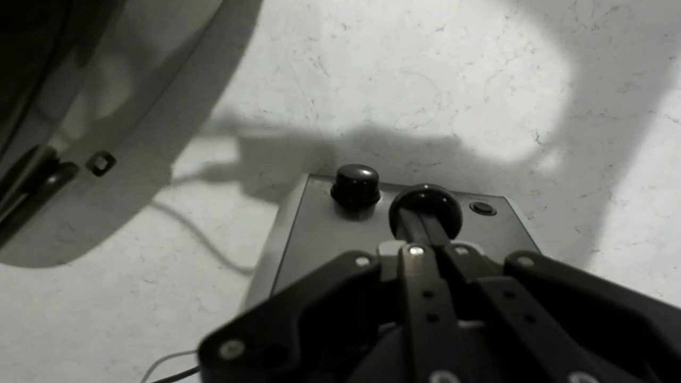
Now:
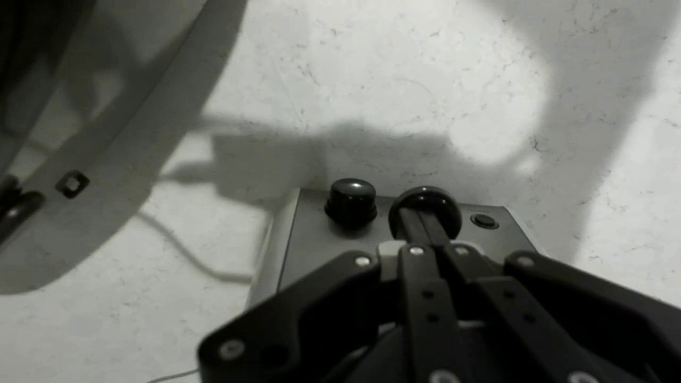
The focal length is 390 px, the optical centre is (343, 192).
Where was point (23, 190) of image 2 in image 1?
[61, 161]
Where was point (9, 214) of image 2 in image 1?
[49, 180]
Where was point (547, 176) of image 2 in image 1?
[549, 169]
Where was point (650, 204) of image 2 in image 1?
[652, 199]
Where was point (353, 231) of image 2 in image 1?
[356, 212]
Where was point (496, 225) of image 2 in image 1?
[494, 212]
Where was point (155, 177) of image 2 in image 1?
[175, 160]
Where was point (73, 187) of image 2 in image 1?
[101, 166]
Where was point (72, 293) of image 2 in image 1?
[96, 269]
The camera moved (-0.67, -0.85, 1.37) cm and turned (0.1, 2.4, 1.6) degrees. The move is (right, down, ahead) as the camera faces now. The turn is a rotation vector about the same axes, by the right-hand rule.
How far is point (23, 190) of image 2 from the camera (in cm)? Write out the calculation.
Match in image 1: (61, 161)
Lens distortion: small
Without the rotation = (61, 161) rotated by (-0.1, -2.4, -1.6) degrees = (35, 169)
Disparity in y = 169 − 190 = -21 px
Pixels from centre = 169 − 192 = -23 px
Depth = (focal length × move down − pixels from centre × move ahead) ÷ disparity = (390 × (-0.85) − (-23) × 1.37) ÷ (-21) = (-331.5 − (-31.51)) ÷ (-21) = -299.99 ÷ (-21) = 14.3 cm
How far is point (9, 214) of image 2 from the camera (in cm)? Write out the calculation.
Match in image 1: (49, 180)
Lens distortion: small
Without the rotation = (49, 180) rotated by (-0.1, -2.4, -1.6) degrees = (22, 189)
Disparity in y = 189 − 214 = -25 px
Pixels from centre = 189 − 192 = -3 px
Depth = (focal length × move down − pixels from centre × move ahead) ÷ disparity = (390 × (-0.85) − (-3) × 1.37) ÷ (-25) = (-331.5 − (-4.11)) ÷ (-25) = -327.39 ÷ (-25) = 13.1 cm
